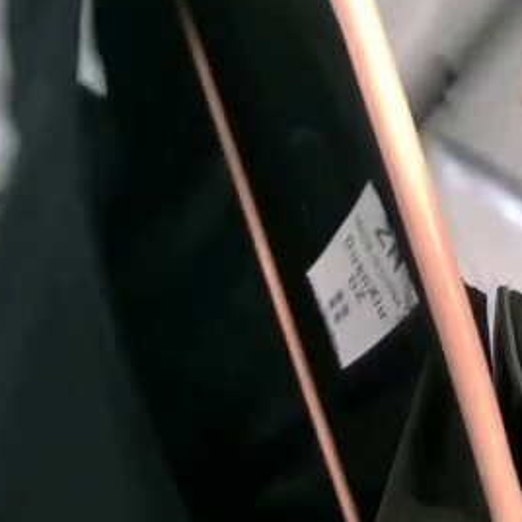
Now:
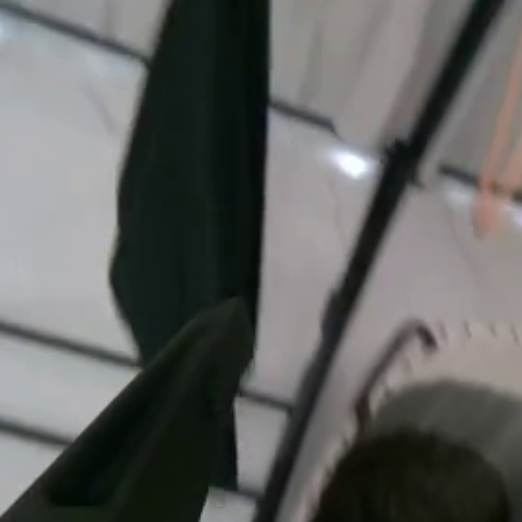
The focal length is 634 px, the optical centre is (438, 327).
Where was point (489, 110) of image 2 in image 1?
[495, 88]
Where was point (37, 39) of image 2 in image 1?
out of view
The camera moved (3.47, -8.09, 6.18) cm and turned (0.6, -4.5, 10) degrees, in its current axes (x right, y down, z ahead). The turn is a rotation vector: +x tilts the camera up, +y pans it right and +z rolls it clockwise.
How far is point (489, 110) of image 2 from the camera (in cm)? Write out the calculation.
Same point in image 1: (495, 88)
Lens distortion: small
Without the rotation = (495, 88) rotated by (-0.6, 4.5, -10) degrees = (503, 83)
Shift in y = 83 - 110 = -27 px
Pixels from centre = 83 - 327 = -244 px
Depth = (focal length * move down - pixels from centre * move ahead) / shift = (634 * (-8.09) - (-244) * 6.18) / (-27) = (-5129.06 - (-1507.92)) / (-27) = -3621.14 / (-27) = 134.1 cm
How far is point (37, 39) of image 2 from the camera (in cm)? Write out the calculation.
Same point in image 1: out of view, so can't triangulate
Depth by eye ≈ 125.5 cm
